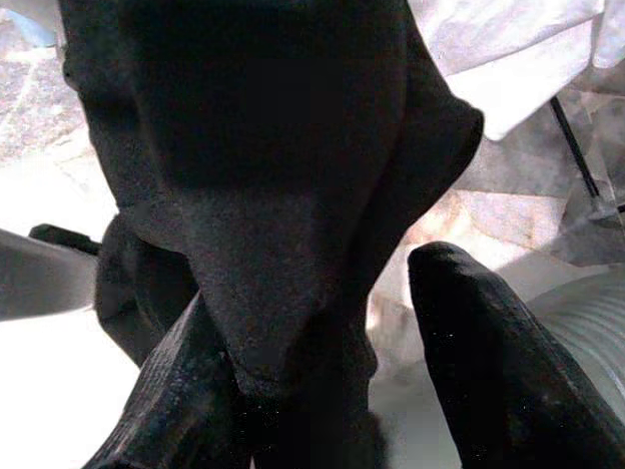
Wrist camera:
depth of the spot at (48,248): 13.6 inches
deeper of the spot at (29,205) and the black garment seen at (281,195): The spot at (29,205)
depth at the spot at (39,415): 27.0 inches
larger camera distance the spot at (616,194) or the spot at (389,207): The spot at (616,194)
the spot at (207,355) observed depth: 2.5 inches
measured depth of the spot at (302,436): 2.7 inches
